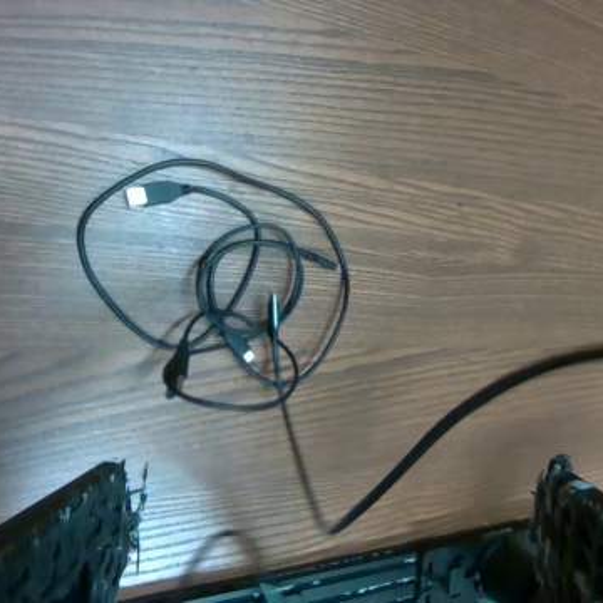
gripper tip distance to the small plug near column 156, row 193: 37 cm.
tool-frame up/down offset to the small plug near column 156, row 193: Down by 4 cm.
